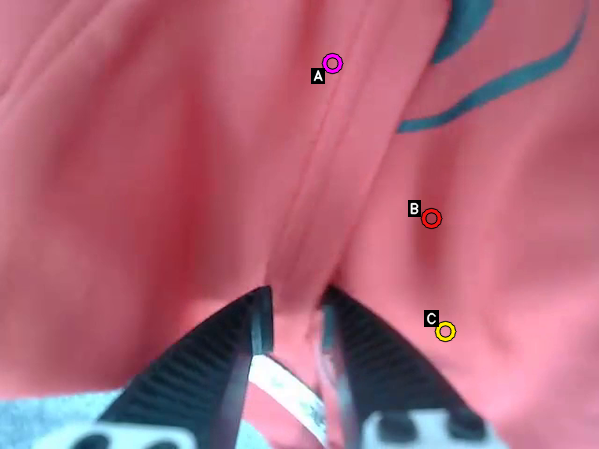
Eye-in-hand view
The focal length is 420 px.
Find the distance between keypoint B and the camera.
118 millimeters
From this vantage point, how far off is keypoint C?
124 millimeters
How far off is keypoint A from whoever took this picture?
114 millimeters
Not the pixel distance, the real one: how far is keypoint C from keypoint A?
83 millimeters
